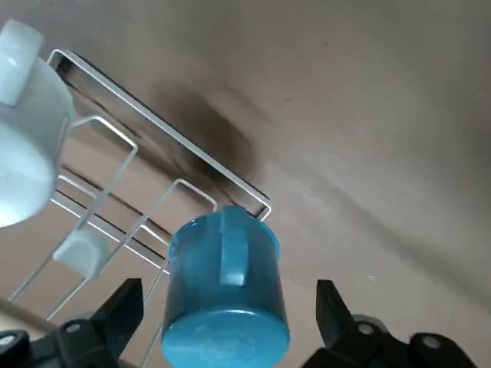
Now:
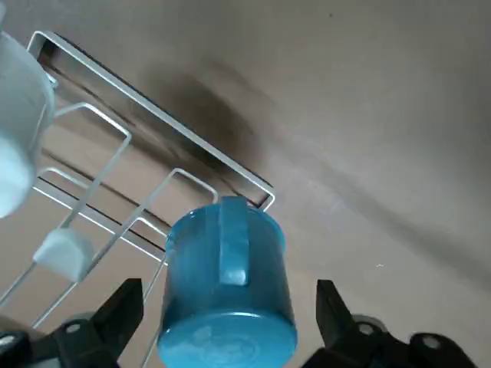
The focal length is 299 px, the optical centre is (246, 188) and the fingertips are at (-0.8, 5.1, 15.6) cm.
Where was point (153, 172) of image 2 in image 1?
[156, 182]
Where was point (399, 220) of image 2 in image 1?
[391, 233]
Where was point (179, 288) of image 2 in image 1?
[182, 288]
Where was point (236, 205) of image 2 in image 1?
[236, 214]
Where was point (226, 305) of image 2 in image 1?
[226, 302]
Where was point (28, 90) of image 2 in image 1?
[53, 105]
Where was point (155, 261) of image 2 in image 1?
[155, 268]
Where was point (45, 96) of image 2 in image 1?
[67, 110]
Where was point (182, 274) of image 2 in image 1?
[184, 276]
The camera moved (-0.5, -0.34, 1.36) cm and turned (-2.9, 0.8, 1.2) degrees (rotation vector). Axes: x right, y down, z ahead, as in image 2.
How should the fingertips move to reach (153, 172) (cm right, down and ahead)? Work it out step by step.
Same point in image 1: (156, 182)
Lens distortion: small
Corrected for the turn = (156, 182) rotated by (2.9, -0.8, -1.2) degrees = (151, 169)
Shift in y = 169 − 172 = -3 px, too small to triangulate
Depth by eye ≈ 28.1 cm
Right of the camera = (x − centre x) × depth / focal length = (153 − 246) × 28.1 / 299 = -8.7 cm
Down from the camera = (y − centre y) × depth / focal length = (172 − 188) × 28.1 / 299 = -1.5 cm
Offset = (right, down, depth) − fingertips = (-8.7, -1.5, 28.1) − (-0.8, 5.1, 15.6) = (-7.9, -6.6, 12.5) cm
Is that point where the fingertips would close? no
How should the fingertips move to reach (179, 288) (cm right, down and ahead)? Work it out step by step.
Same point in image 1: (182, 288)
Lens distortion: small
Corrected for the turn = (182, 288) rotated by (2.9, -0.8, -1.2) degrees = (181, 273)
Shift in y = 273 − 288 = -15 px
Pixels from centre = 273 − 188 = 85 px
Depth = (focal length × move down − pixels from centre × move ahead) / shift = (299 × (-0.34) − 85 × 1.36) / (-15) = (-101.66 − 115.6) / (-15) = -217.26 / (-15) = 14.5 cm
Right of the camera = (x − centre x) × depth / focal length = (179 − 246) × 14.5 / 299 = -3.2 cm
Down from the camera = (y − centre y) × depth / focal length = (288 − 188) × 14.5 / 299 = 4.8 cm
Offset = (right, down, depth) − fingertips = (-3.2, 4.8, 14.5) − (-0.8, 5.1, 15.6) = (-2.4, -0.3, -1.1) cm
Is that point where the fingertips would close? maybe
